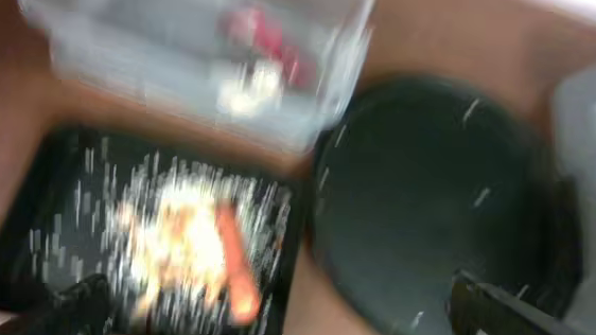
Is the point at (x=135, y=194) set back farther from the camera than the point at (x=196, y=11)?
(A) Yes (B) No
Answer: B
I'd like the distance from the camera to the point at (x=121, y=194).
(A) 2.68 m (B) 0.70 m (C) 0.36 m (D) 1.37 m
Answer: C
How far does the point at (x=496, y=170) lie from the point of view of this shot?
(A) 1.82 m (B) 0.48 m (C) 0.94 m (D) 0.25 m
Answer: B
If you measured from the camera, how much farther would the point at (x=386, y=88) be than the point at (x=60, y=323)?
(A) 0.70 m (B) 0.40 m
Answer: B
How far is the point at (x=51, y=74) from me, looking through this camera?
(A) 0.21 m (B) 0.11 m (C) 0.70 m (D) 0.38 m
Answer: D
If I drew a straight line from the point at (x=386, y=88) to the point at (x=60, y=323), how long would it be?
(A) 0.46 m (B) 0.24 m
Answer: A
